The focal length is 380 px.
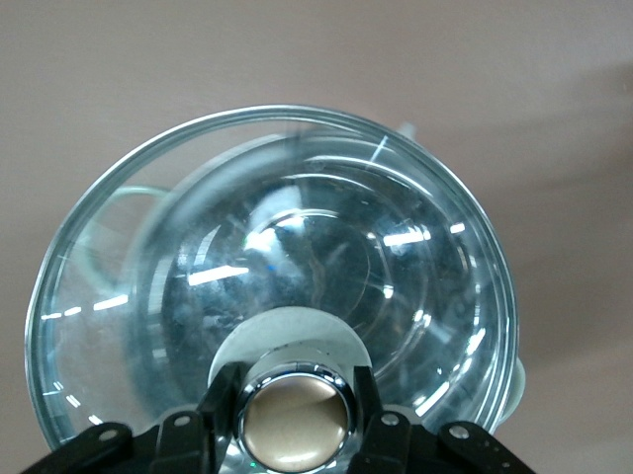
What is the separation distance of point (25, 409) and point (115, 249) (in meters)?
0.245

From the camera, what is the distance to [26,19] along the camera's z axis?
0.302m

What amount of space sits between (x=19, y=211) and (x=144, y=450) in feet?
1.016

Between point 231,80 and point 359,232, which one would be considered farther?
point 231,80

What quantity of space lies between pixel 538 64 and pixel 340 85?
19.1 cm

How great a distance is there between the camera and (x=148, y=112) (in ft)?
1.061

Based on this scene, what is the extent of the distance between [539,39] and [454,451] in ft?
1.287

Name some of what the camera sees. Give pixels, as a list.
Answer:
- clear glass lid (298,197)

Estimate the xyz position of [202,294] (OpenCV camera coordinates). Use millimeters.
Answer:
(-64, 29, 209)

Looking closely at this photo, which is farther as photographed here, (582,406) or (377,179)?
(582,406)

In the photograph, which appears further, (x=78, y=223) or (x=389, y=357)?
(x=389, y=357)

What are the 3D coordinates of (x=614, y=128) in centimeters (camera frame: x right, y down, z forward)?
(29.4, -11.2, 37.9)

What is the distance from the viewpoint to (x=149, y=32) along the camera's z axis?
0.314 meters

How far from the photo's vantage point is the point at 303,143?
0.194 meters

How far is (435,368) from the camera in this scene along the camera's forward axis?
0.217m

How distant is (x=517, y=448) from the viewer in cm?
42.7

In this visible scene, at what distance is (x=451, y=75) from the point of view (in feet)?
1.150

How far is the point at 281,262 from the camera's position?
0.695ft
